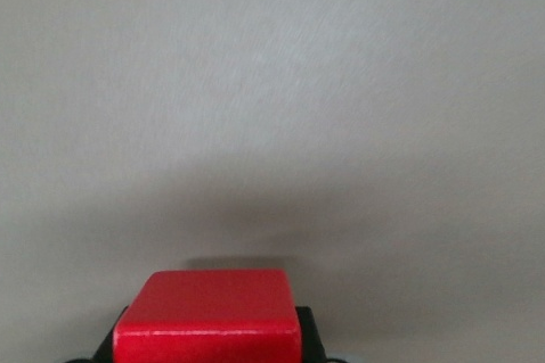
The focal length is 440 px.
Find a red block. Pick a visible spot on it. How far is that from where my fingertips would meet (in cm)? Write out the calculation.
Where the fingertips would meet: at (216, 330), depth ≈ 16.4 cm
Red block: at (209, 339), depth ≈ 11.1 cm
Forward = object depth − fingertip depth = 11.1 − 16.4 = -5.3 cm
Right of the fingertips ≈ 0.1 cm
Down from the fingertips ≈ -1.8 cm
Total distance = √(forward² + right² + down²) = √((-5.3)² + 0.1² + (-1.8)²) = 5.6 cm
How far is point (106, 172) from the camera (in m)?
0.189
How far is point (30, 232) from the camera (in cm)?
19.1
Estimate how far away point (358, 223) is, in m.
0.189
